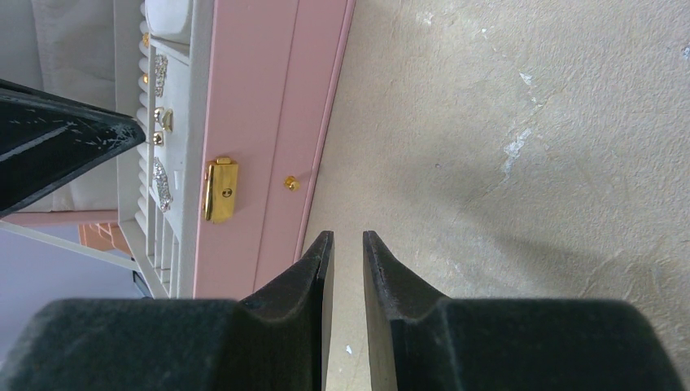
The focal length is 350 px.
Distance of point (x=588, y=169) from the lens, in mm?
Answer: 124 millimeters
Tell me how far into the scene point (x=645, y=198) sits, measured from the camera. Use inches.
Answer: 4.5 inches
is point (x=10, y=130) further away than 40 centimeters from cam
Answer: no
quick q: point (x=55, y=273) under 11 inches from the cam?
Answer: no
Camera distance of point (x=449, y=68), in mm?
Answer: 160 millimeters
